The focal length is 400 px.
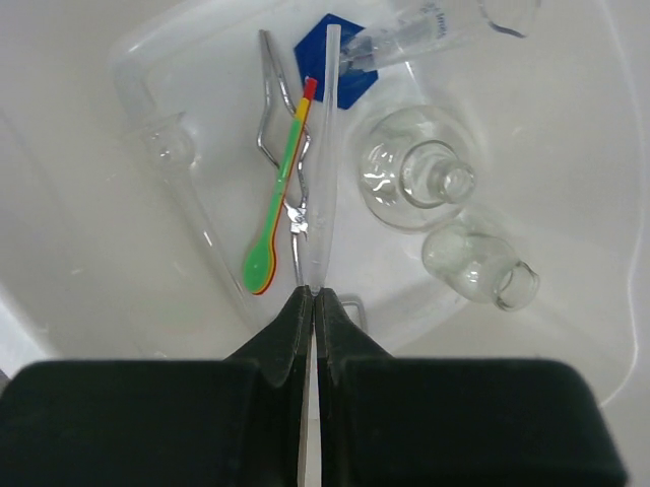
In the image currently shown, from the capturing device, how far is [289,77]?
0.837 ft

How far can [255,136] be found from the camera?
0.263m

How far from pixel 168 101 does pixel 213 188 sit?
5.9 centimetres

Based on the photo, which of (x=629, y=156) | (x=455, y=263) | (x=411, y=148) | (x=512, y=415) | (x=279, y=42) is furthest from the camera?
(x=455, y=263)

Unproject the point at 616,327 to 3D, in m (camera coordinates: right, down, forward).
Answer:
(0.165, 0.044, 0.219)

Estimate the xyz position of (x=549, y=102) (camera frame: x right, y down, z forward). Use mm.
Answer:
(110, -69, 189)

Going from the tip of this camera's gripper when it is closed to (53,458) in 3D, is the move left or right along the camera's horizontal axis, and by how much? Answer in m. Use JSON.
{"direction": "left", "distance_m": 0.018}

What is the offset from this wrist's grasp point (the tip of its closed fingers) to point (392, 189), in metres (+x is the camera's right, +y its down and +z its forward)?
(0.045, -0.053, 0.087)

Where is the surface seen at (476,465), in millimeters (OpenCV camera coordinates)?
(12, 16, 29)

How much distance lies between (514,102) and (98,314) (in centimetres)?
28.9

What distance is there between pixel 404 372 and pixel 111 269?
274 millimetres

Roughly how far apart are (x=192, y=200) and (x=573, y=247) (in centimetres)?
23.3

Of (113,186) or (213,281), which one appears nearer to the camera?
(113,186)

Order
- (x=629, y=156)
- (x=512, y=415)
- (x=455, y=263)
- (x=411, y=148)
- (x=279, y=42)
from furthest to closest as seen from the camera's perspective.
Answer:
(x=455, y=263), (x=279, y=42), (x=411, y=148), (x=629, y=156), (x=512, y=415)

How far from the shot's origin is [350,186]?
28.6cm

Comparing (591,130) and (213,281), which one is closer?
(591,130)

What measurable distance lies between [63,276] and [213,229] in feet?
0.331

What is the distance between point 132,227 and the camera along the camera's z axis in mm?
261

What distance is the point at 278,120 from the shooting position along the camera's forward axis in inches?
10.31

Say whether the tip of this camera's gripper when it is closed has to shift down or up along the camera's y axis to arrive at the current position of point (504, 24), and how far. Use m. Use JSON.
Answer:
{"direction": "up", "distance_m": 0.080}

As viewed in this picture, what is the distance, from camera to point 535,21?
17.3 centimetres

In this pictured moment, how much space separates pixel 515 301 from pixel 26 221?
1.006ft

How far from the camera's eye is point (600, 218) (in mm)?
196

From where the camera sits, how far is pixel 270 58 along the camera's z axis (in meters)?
0.250

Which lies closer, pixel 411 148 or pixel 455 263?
pixel 411 148

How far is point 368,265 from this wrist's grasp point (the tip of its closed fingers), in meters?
0.161

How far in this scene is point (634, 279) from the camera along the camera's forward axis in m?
0.195
